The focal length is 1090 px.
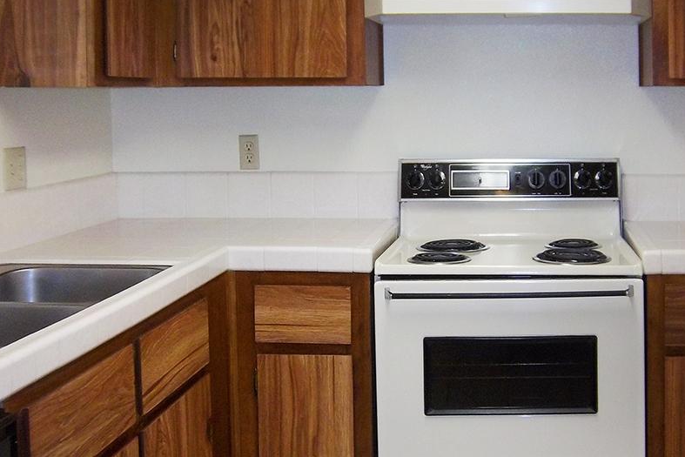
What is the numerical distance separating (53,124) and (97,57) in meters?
0.49

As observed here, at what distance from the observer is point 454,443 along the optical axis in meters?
2.79

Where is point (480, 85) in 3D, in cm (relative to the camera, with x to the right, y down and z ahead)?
(42, -44, 335)

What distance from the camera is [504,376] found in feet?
9.10

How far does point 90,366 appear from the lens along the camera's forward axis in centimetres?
190

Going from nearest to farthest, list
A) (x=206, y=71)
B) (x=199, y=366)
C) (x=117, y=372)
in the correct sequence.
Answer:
(x=117, y=372) → (x=199, y=366) → (x=206, y=71)

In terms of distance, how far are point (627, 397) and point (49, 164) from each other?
5.46 ft

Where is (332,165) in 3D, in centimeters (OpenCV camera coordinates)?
(-3, -20, 342)

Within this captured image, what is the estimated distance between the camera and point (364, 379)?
2774mm

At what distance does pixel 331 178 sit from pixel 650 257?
1.08 metres

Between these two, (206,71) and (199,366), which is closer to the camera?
(199,366)

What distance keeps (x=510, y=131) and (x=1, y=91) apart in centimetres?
152

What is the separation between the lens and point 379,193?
3.40 meters

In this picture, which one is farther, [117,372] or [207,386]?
[207,386]

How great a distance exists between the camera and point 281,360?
2790mm

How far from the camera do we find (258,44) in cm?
303

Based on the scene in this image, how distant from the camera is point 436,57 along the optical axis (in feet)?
11.0

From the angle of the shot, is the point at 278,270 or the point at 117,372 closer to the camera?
the point at 117,372

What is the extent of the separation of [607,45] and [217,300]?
1.47 metres

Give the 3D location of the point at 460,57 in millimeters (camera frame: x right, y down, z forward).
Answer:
(364, -527, 3345)

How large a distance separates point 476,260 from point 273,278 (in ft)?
1.74

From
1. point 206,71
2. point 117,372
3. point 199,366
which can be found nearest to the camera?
point 117,372

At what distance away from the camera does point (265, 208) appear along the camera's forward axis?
3.44 metres
